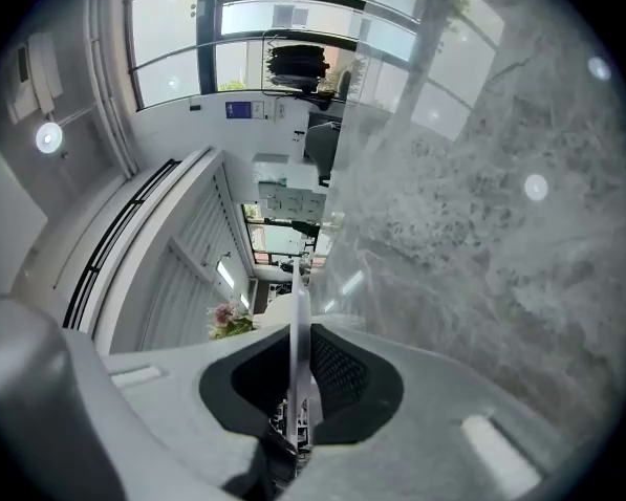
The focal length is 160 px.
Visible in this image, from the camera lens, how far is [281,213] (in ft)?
11.149

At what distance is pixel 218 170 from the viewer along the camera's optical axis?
2771mm

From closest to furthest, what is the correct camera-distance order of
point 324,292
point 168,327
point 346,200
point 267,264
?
point 346,200, point 324,292, point 168,327, point 267,264

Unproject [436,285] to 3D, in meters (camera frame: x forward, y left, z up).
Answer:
(0.088, -0.081, -0.023)

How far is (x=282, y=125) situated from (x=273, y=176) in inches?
37.00

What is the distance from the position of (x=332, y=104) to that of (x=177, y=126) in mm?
2916

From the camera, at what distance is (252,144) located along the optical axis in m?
2.490

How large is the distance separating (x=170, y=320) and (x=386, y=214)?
308.1cm

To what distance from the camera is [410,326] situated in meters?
0.105

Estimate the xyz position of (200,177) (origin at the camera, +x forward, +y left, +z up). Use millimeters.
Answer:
(2042, 1769, 1156)

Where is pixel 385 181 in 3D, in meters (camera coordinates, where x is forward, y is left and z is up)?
(0.161, -0.081, 0.076)

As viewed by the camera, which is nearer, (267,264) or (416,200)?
(416,200)

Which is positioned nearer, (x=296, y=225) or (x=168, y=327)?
(x=168, y=327)

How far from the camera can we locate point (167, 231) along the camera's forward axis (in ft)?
4.984

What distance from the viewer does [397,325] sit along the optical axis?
4.70 inches

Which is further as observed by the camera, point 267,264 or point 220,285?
point 267,264

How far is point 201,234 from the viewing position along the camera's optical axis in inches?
108.63

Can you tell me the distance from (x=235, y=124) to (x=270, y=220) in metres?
2.720

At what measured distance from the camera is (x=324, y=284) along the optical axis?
40.6cm

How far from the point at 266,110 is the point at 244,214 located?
285.3 cm

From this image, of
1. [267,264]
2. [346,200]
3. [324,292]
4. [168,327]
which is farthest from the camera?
[267,264]

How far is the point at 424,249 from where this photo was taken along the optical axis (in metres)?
0.103

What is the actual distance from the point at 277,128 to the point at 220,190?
1.898 meters
